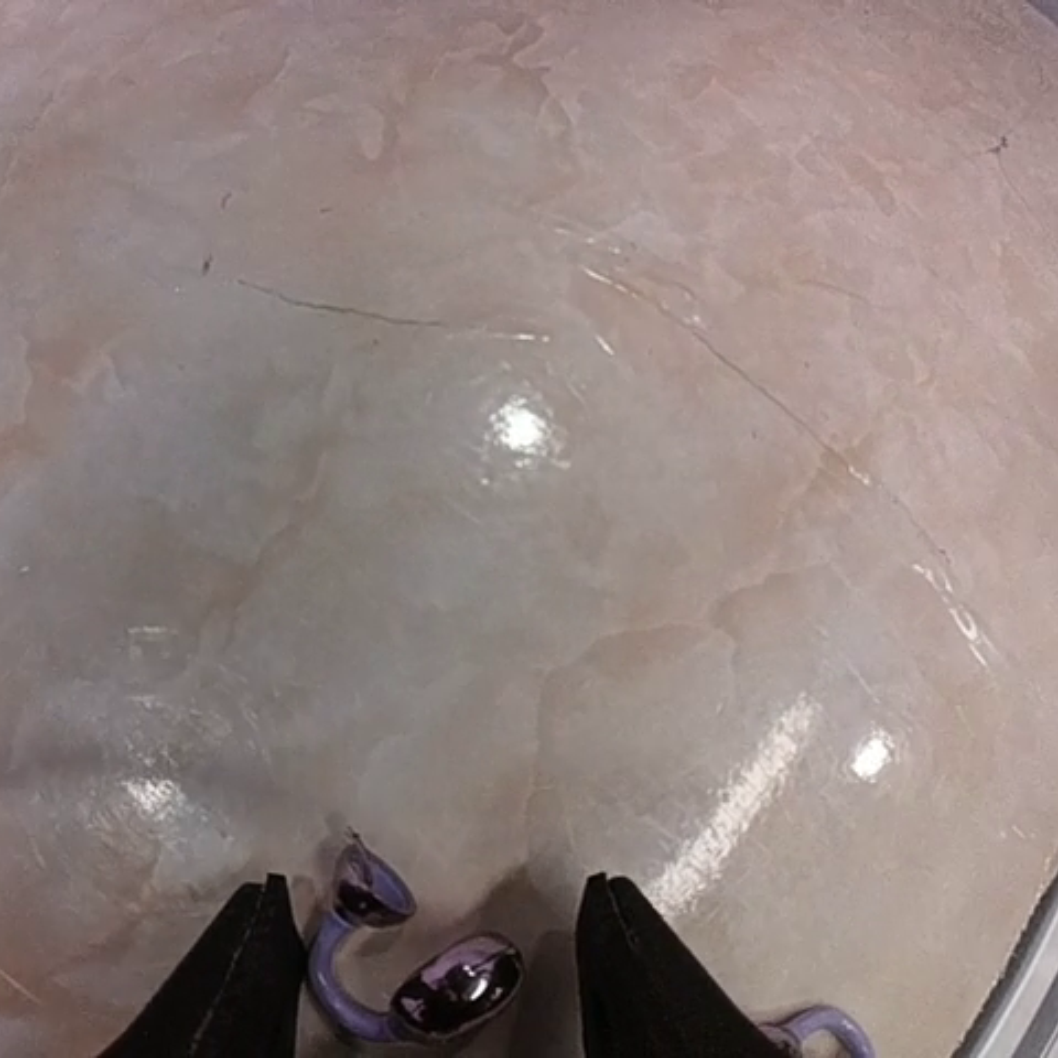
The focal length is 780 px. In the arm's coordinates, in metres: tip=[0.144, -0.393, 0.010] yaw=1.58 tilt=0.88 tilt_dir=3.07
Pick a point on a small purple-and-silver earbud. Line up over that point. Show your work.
Small purple-and-silver earbud: pixel (463, 986)
Spot straight below the gripper: (431, 912)
Offset right in the picture ≈ 0.002 m
Offset up in the picture ≈ -0.008 m
Picture right, in the arm's axes = (cos(yaw), sin(yaw)) = (cos(1.58), sin(1.58)) = (-0.009, 1.000)
Picture up, in the arm's axes = (-sin(yaw), cos(yaw)) = (-1.000, -0.009)
Move = offset right * picture right + offset up * picture up = 0.002 * (-0.009, 1.000) + (-0.008) * (-1.000, -0.009) = (0.008, 0.002) m
New position = tip + move = (0.144, -0.393) + (0.008, 0.002) = (0.152, -0.391) m
Distance to move = sqrt(0.008^2 + 0.002^2) = 0.008 m
Lined up to begin with (within 0.02 m)? 0.008 < 0.02, so yes
